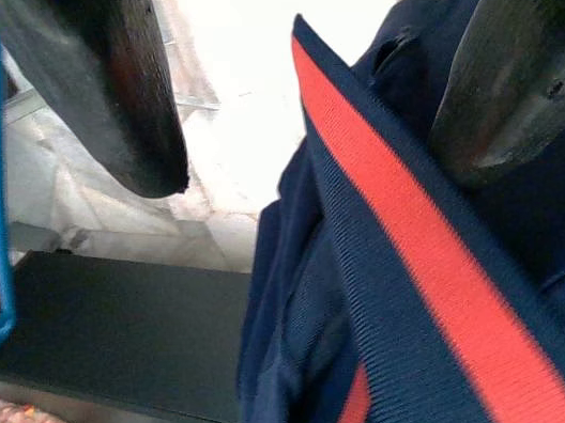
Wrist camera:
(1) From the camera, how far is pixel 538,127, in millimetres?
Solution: 67 mm from the camera.
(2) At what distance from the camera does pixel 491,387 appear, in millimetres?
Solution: Estimated at 68 mm.
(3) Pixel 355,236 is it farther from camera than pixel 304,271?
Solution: No
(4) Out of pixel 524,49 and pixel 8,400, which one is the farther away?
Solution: The more distant is pixel 8,400.
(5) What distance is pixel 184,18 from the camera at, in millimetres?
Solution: It's 830 mm away.
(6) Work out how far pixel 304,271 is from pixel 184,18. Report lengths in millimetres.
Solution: Close to 838 mm.
